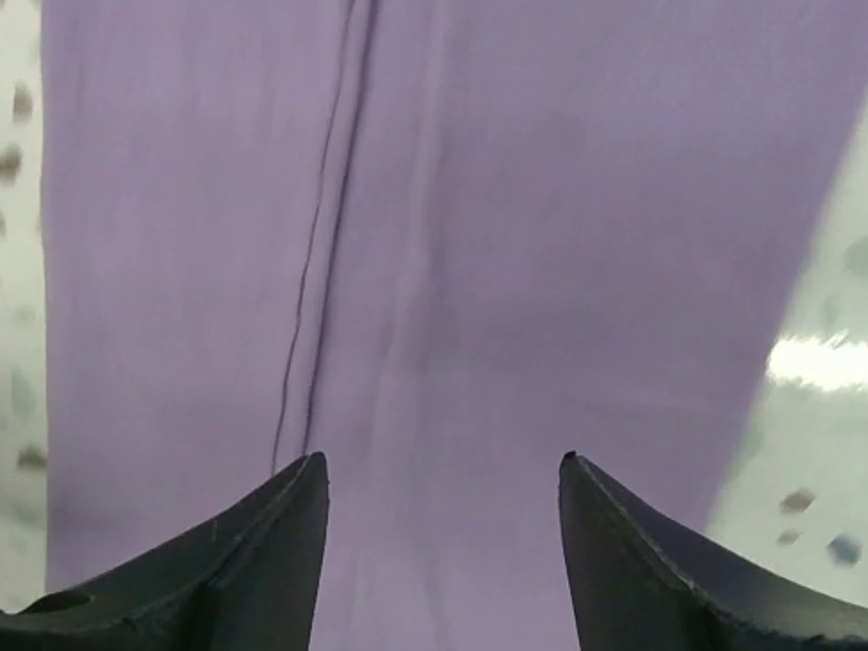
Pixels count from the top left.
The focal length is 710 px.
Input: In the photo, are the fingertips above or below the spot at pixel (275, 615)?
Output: Above.
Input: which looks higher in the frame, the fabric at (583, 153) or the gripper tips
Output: The fabric at (583, 153).
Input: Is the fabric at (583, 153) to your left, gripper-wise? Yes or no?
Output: No.
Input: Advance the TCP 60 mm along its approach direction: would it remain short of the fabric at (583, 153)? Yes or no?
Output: Yes.
